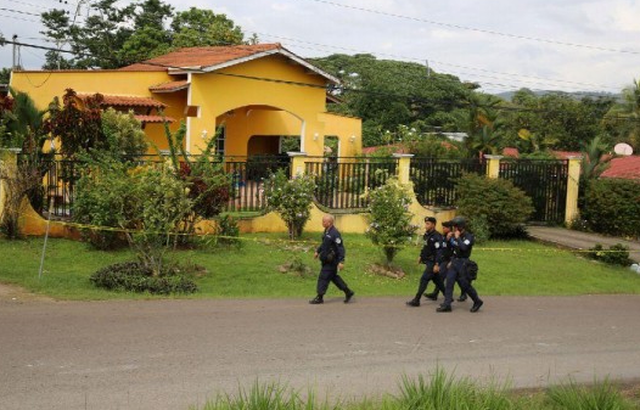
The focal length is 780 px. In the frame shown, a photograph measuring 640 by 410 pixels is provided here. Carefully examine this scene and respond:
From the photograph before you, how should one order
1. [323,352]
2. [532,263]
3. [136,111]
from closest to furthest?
1. [323,352]
2. [532,263]
3. [136,111]

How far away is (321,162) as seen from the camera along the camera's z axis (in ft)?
61.3

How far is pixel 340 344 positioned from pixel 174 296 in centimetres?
349

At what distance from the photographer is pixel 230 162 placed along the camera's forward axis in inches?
687

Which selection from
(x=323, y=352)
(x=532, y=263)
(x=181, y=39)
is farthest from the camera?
(x=181, y=39)

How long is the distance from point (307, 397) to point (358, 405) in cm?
45

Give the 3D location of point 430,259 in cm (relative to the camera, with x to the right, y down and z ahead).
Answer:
(173, 86, 1222)

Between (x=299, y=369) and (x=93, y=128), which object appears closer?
(x=299, y=369)

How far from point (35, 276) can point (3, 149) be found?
3.55m

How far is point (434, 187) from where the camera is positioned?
2067 cm

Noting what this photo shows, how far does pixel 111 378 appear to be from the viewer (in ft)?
24.3

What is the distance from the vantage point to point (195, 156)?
14911mm

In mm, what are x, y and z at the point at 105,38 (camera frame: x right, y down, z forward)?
(-13262, -10295, 47767)

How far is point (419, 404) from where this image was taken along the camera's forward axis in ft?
21.2

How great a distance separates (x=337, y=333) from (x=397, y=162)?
10.3m

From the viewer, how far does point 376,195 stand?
49.5ft

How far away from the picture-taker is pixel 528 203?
20228 mm

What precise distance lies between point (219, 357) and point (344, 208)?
11081mm

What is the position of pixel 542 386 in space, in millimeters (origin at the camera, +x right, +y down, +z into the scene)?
(2288, 1868, 8008)

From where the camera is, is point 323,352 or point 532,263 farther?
point 532,263

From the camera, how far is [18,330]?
916 cm

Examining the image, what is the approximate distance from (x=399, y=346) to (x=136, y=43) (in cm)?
3630

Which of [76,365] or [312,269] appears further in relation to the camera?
[312,269]
